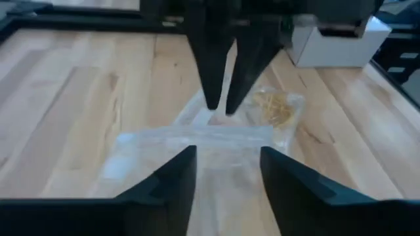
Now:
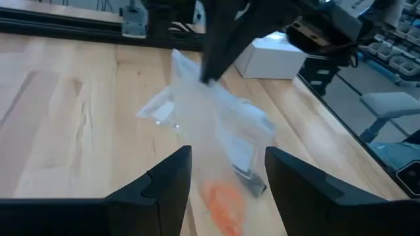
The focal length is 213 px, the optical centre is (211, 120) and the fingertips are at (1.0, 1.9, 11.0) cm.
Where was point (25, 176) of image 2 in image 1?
[53, 177]
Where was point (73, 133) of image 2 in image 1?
[102, 132]
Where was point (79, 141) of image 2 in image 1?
[107, 140]
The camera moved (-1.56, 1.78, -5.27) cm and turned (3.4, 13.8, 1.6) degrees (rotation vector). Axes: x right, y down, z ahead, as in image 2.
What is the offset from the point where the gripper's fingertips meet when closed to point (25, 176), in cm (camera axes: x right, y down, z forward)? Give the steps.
Same point in image 1: (53, 177)
Lens distortion: small
With the camera's turn undone = (53, 177) rotated by (-3.4, -13.8, -1.6) degrees = (-49, 214)
Parallax in x = -49 - 25 = -74 px
Pixels from centre = -49 - 211 = -260 px
Depth = (focal length × move right - pixels from centre × move ahead) / parallax = (213 × (-1.56) - (-260) × (-5.27)) / (-74) = (-332.28 - 1370.2) / (-74) = -1702.48 / (-74) = 23.0 cm
Right of the camera ≈ -20.4 cm
Down from the camera ≈ 6.2 cm
Offset = (right, down, depth) - fingertips = (-20.4, 6.2, 23.0) - (1.0, 1.9, 11.0) = (-21.4, 4.3, 12.0) cm
If I closed now, would that point be between the fingertips? no
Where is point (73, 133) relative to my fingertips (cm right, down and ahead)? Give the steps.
Same point in image 1: (102, 132)
Lens distortion: small
With the camera's turn undone = (102, 132) rotated by (-3.4, -13.8, -1.6) degrees = (26, 153)
Parallax in x = 26 - 73 = -47 px
Pixels from centre = 26 - 211 = -185 px
Depth = (focal length × move right - pixels from centre × move ahead) / parallax = (213 × (-1.56) - (-185) × (-5.27)) / (-47) = (-332.28 - 974.95) / (-47) = -1307.23 / (-47) = 27.8 cm
Right of the camera ≈ -18.2 cm
Down from the camera ≈ 1.8 cm
Offset = (right, down, depth) - fingertips = (-18.2, 1.8, 27.8) - (1.0, 1.9, 11.0) = (-19.2, -0.1, 16.8) cm
If I closed now, would that point be between the fingertips? no
